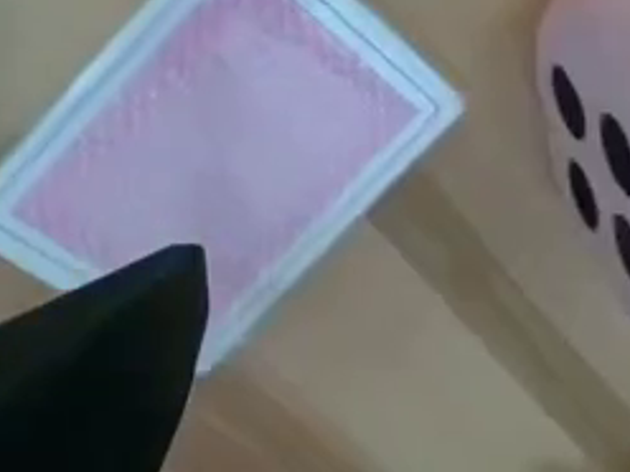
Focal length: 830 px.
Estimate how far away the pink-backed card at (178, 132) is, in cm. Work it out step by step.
Real size ≈ 6.7 cm
Edge pixels: (96, 56), (317, 261)
Size in the image = √((317 - 96)² + (261 - 56)²) = 301 px
Distance = focal length · real size / size in the image = 830 · 6.7 / 301 = 18.5 cm
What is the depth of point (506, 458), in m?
0.26
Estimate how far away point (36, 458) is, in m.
0.07
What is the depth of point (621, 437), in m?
0.27
